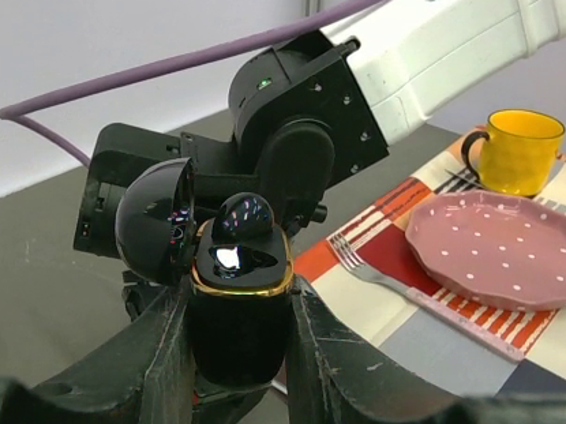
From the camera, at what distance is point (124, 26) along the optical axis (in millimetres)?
757

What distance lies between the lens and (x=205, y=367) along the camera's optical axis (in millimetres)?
123

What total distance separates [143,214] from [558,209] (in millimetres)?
672

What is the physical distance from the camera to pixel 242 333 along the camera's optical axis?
119 mm

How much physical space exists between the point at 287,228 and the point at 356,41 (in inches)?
3.71

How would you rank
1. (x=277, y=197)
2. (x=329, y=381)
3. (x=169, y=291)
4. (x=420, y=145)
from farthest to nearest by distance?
(x=420, y=145) → (x=277, y=197) → (x=169, y=291) → (x=329, y=381)

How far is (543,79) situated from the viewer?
2.632ft

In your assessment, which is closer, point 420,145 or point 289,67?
point 289,67

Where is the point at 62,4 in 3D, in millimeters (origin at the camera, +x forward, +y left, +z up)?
(676, 289, 272)

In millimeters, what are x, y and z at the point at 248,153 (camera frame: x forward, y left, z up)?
(251, 16, 27)

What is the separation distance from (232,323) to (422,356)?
39.7 cm

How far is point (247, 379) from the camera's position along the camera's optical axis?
4.96 inches

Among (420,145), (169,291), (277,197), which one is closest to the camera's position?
(169,291)

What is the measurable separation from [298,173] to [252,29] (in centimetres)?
76.8

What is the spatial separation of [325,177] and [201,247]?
0.433 feet

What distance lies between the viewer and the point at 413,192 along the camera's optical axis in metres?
0.686

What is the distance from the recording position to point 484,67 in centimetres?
25.5

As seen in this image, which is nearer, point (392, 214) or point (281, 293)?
point (281, 293)

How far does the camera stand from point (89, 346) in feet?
1.549

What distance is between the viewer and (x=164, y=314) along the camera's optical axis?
0.111 metres

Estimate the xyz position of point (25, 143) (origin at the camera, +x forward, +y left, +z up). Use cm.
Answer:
(70.7, 35.6, 9.4)

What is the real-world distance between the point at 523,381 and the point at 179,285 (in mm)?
421
